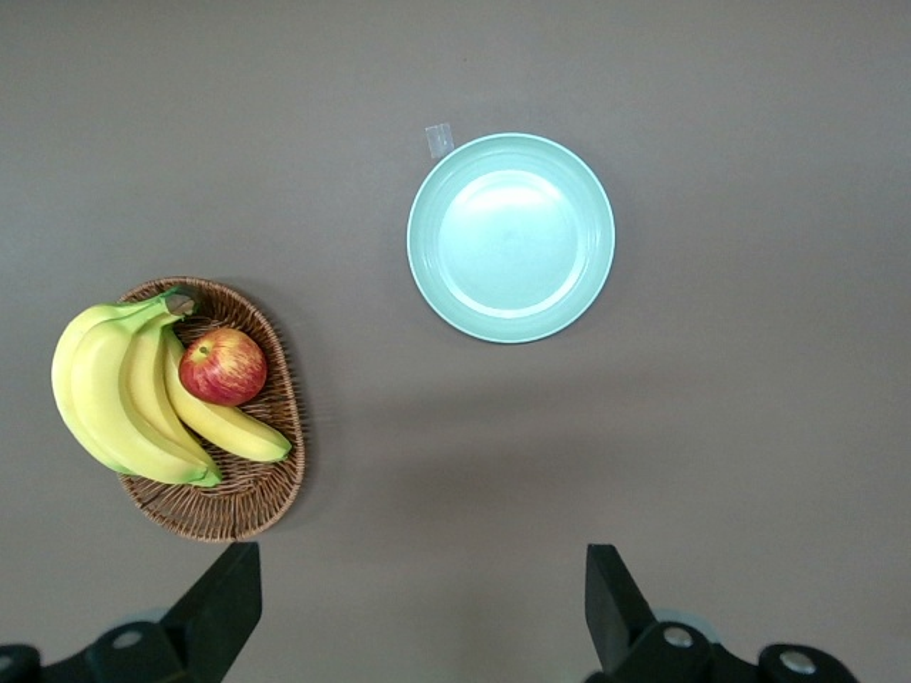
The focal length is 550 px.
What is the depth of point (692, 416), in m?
0.569
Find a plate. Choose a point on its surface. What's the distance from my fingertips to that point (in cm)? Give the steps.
Where the fingertips would meet: at (425, 556), depth ~ 16.4 cm
Plate: at (510, 221), depth ~ 54.4 cm
Ahead = object depth - fingertip depth = 54.4 - 16.4 = 38.0 cm
Right of the fingertips ~ 6.0 cm
Down from the fingertips ~ -18.7 cm
Distance = sqrt(ahead**2 + right**2 + down**2) = sqrt(38.0**2 + 6.0**2 + (-18.7)**2) = 42.8 cm
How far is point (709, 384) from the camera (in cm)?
56.3
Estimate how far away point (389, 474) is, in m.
0.591
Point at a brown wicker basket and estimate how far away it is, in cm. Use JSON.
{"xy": [258, 491], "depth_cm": 58.3}
